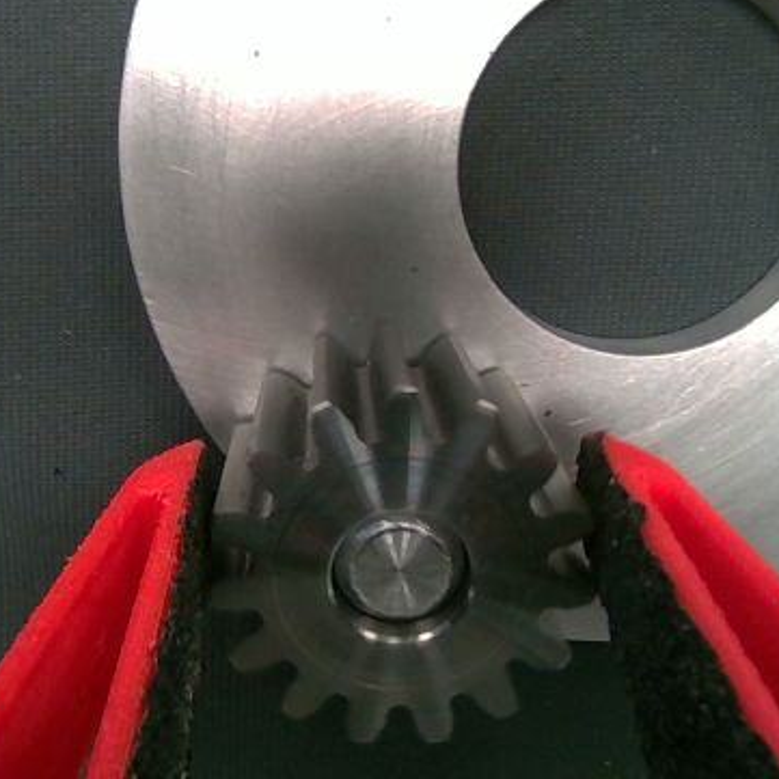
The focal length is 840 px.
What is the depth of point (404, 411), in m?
0.087
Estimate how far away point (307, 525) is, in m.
0.085
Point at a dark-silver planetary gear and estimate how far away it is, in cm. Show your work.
Location: (398, 514)
Opposite edges: (214, 536), (581, 536)
Apparent size = 581 - 214 = 367 px
Real size: about 3.8 cm
Depth = focal length * real size / apparent size = 840 * 3.8 / 367 = 8.7 cm
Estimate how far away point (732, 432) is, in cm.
11.4
